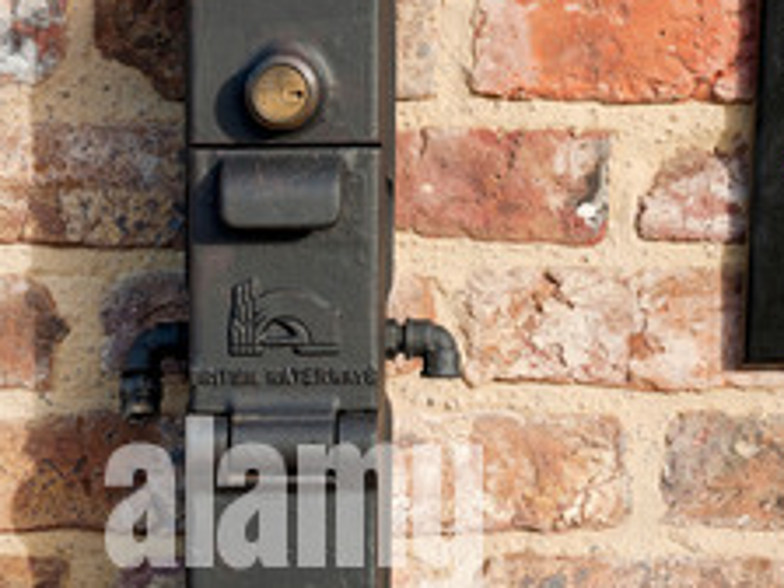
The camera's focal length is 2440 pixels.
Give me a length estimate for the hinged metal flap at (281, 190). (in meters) 0.07 m.
